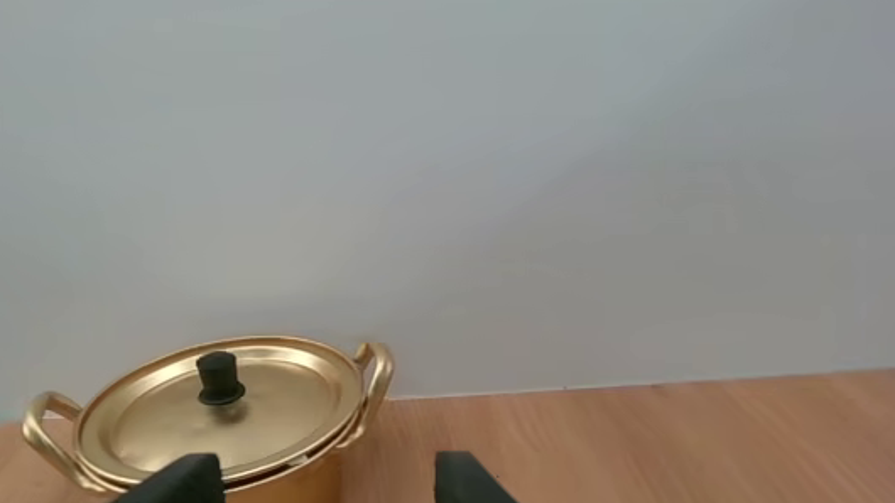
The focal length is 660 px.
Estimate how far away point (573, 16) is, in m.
0.42
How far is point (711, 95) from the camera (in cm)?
43.7
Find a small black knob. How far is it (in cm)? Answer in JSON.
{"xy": [216, 367], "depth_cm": 37.4}
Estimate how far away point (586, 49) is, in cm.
42.4
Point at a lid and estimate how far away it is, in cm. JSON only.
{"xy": [250, 400], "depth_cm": 38.8}
